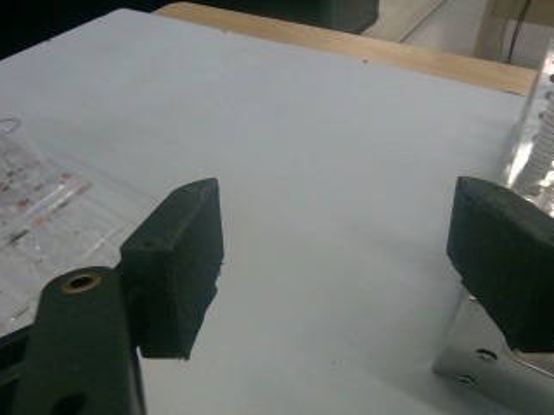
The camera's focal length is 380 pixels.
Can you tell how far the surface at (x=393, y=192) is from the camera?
26.9 cm.
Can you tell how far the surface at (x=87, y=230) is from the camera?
27.6 cm.
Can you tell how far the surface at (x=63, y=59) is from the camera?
47.7 cm.
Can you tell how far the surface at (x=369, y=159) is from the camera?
29.6 cm.
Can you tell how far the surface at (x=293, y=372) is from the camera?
19.1 cm.
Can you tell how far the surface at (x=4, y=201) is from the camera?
19.9 cm.
